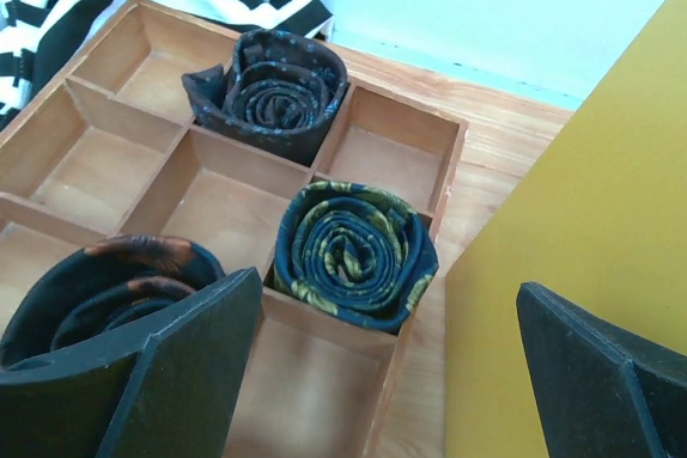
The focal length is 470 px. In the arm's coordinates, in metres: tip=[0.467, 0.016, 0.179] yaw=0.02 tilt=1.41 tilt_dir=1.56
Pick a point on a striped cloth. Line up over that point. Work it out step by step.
Striped cloth: at (56, 14)
Spot straight below the gripper: (339, 390)
Gap right in the picture ≈ -0.202 m
Gap up in the picture ≈ 0.203 m
Picture right, in the arm's axes = (cos(yaw), sin(yaw)) = (cos(0.02), sin(0.02)) = (1.000, 0.020)
Picture up, in the arm's axes = (-sin(yaw), cos(yaw)) = (-0.020, 1.000)
Move = gap right · picture right + gap up · picture up = -0.202 · (1.000, 0.020) + 0.203 · (-0.020, 1.000) = (-0.206, 0.199) m
Target = tip + move = (0.467, 0.016) + (-0.206, 0.199) = (0.261, 0.215) m
Distance to move = √((-0.206)² + 0.199²) = 0.286 m
Lined up to begin with (within 0.02 m)? 0.286 ≥ 0.02, so no
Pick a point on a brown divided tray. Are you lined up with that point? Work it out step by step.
Brown divided tray: at (104, 158)
Spot straight below the gripper: (339, 390)
Gap right in the picture ≈ -0.175 m
Gap up in the picture ≈ 0.143 m
Picture right, in the arm's axes = (cos(yaw), sin(yaw)) = (cos(0.02), sin(0.02)) = (1.000, 0.020)
Picture up, in the arm's axes = (-sin(yaw), cos(yaw)) = (-0.020, 1.000)
Move = gap right · picture right + gap up · picture up = -0.175 · (1.000, 0.020) + 0.143 · (-0.020, 1.000) = (-0.178, 0.139) m
Target = tip + move = (0.467, 0.016) + (-0.178, 0.139) = (0.289, 0.155) m
Distance to move = √((-0.178)² + 0.139²) = 0.226 m
Lined up (within 0.02 m)? 0.226 ≥ 0.02, so no
